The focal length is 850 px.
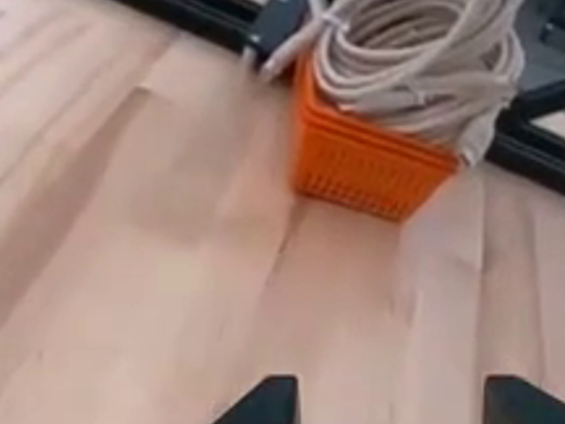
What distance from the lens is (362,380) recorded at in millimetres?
461

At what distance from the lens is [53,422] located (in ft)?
1.222

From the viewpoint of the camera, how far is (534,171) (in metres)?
0.733

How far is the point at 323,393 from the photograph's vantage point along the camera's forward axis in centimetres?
44.3

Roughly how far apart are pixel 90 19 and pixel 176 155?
18.1 cm

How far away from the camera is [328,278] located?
0.526 meters

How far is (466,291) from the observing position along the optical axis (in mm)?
565

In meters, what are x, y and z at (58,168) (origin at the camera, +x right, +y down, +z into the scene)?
(-0.134, -0.025, 0.521)

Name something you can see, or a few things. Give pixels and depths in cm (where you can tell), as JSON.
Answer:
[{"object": "orange basket", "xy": [362, 166], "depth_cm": 57.2}, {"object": "coiled beige cord", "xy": [425, 27]}]

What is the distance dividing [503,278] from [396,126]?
0.139m

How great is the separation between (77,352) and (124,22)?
372 mm

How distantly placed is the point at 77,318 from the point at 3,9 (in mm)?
321

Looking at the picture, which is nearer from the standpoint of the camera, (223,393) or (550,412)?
(550,412)

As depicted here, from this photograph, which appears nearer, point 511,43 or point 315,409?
point 315,409

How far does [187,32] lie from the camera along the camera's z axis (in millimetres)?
730

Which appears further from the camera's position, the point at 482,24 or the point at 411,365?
the point at 482,24

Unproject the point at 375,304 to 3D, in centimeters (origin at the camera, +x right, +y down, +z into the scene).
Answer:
(5.8, 5.8, 51.9)

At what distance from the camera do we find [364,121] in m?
0.552
